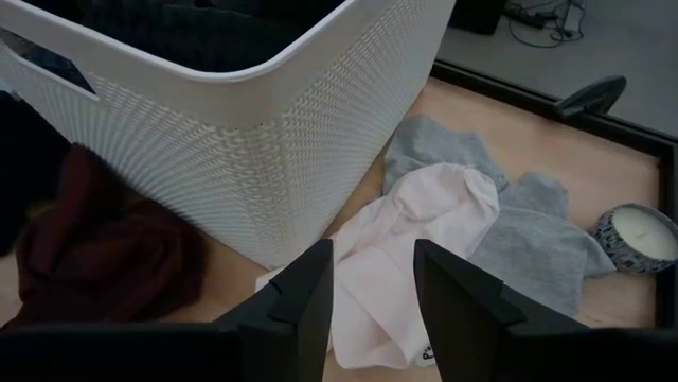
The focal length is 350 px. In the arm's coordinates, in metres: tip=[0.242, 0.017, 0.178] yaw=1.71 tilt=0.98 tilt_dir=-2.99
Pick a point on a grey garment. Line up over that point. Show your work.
Grey garment: pixel (535, 250)
Where the gripper would land: (360, 354)
Error right in the image ≈ 0.160 m
Error up in the image ≈ 0.087 m
Image right, in the arm's axes = (cos(yaw), sin(yaw)) = (cos(1.71), sin(1.71)) = (-0.139, 0.990)
Image up, in the arm's axes = (-sin(yaw), cos(yaw)) = (-0.990, -0.139)
Move = error right · image right + error up · image up = 0.160 · (-0.139, 0.990) + 0.087 · (-0.990, -0.139) = (-0.108, 0.146) m
New position = tip + move = (0.242, 0.017) + (-0.108, 0.146) = (0.134, 0.163) m
Length of the move = √((-0.108)² + 0.146²) = 0.182 m
Lined up already (within 0.02 m)? 0.182 ≥ 0.02, so no
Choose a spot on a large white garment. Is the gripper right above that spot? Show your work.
Large white garment: pixel (439, 206)
Where the gripper would land: (360, 354)
Error right in the image ≈ 0.078 m
Error up in the image ≈ 0.129 m
Image right, in the arm's axes = (cos(yaw), sin(yaw)) = (cos(1.71), sin(1.71)) = (-0.139, 0.990)
Image up, in the arm's axes = (-sin(yaw), cos(yaw)) = (-0.990, -0.139)
Move = error right · image right + error up · image up = 0.078 · (-0.139, 0.990) + 0.129 · (-0.990, -0.139) = (-0.139, 0.059) m
New position = tip + move = (0.242, 0.017) + (-0.139, 0.059) = (0.103, 0.076) m
Length of the move = √((-0.139)² + 0.059²) = 0.151 m
Lined up (within 0.02 m)? 0.151 ≥ 0.02, so no
